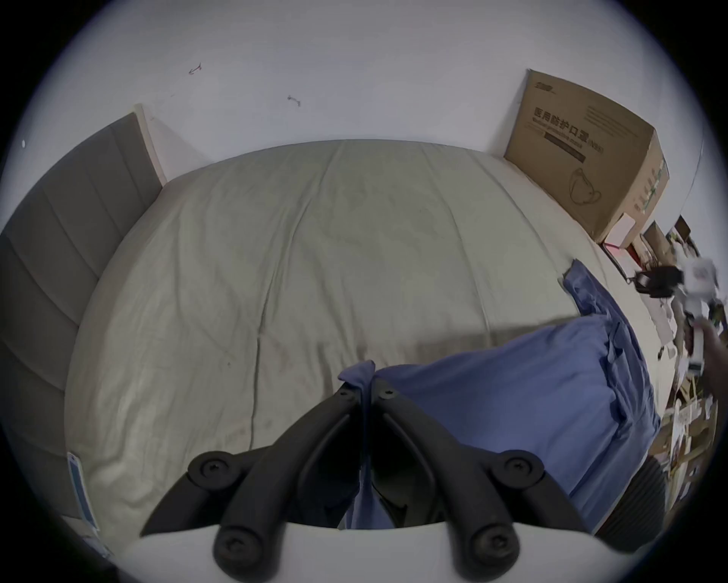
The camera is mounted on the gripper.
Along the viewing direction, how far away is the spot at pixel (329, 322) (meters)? Measured from the camera, the spot at pixel (329, 322) is 0.233m away.
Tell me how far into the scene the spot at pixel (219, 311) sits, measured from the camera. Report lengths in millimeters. Along the camera's viewing axis, the spot at pixel (219, 311) is 234mm out.
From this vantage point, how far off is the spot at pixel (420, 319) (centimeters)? The range from the camera to the spot at pixel (420, 319) is 23.9cm.
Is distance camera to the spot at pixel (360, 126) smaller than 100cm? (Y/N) Y.
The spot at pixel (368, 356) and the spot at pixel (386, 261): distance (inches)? Measured in 3D, the distance from the spot at pixel (368, 356) to the spot at pixel (386, 261) is 5.3in.
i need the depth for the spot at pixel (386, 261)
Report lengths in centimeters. The spot at pixel (386, 261) lies at roughly 28.9cm from the camera.
